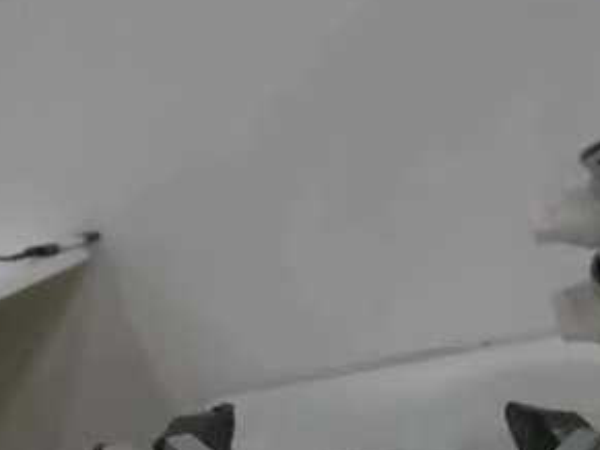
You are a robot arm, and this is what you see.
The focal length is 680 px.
Find the distance between the surface at <553, 1> and the camera. Reply in plain English. Depth: 26.1 in.
Let me know the depth of the surface at <563, 54>. Reply in plain English. 26.3 in.
how far away is the surface at <143, 75> from the camera in this shot
Reply in plain English. Close to 29.5 in.
Camera-to-surface at <260, 434> range? Reply in plain English. Roughly 25.3 in from the viewpoint.
Say how far the surface at <83, 366> is from the surface at <260, 434>. Reply in plain English. 11.4 in
What's the distance from my viewpoint to the surface at <83, 366>? Reply in plain English. Estimated at 32.4 in.
What distance separates the surface at <343, 79> from the surface at <143, 75>? Reply in plain English. It's about 8.6 in.
